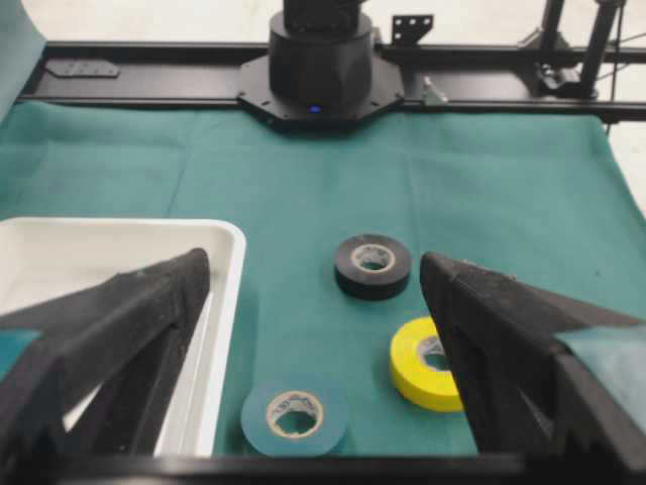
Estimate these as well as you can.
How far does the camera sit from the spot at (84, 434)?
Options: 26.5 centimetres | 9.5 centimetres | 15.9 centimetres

9.5 centimetres

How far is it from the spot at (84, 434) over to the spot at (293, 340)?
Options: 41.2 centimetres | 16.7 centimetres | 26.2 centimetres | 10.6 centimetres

41.2 centimetres

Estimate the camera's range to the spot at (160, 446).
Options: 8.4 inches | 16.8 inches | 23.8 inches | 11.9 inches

16.8 inches

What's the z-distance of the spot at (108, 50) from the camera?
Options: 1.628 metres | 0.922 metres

0.922 metres

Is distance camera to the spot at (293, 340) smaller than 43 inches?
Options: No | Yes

Yes

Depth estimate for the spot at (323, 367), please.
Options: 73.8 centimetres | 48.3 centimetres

48.3 centimetres

